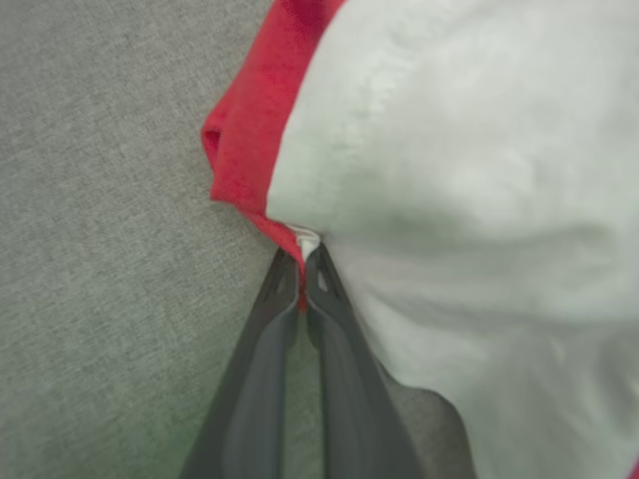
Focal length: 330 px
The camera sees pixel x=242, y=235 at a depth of 9.6cm.
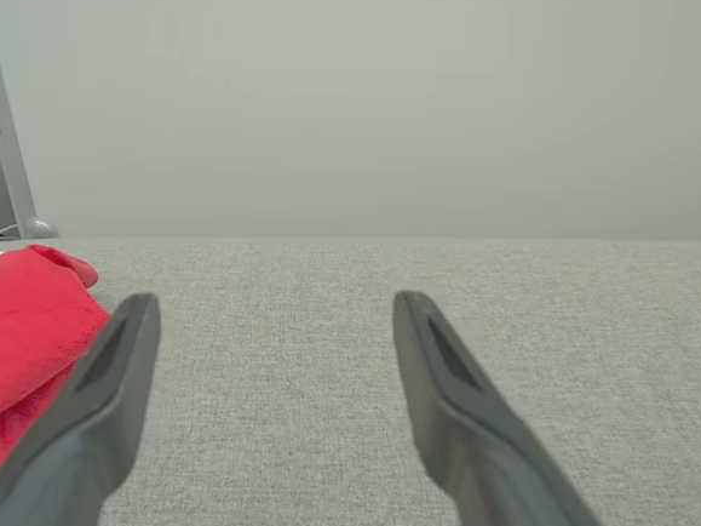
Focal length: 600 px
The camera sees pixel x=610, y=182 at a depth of 72.1cm.
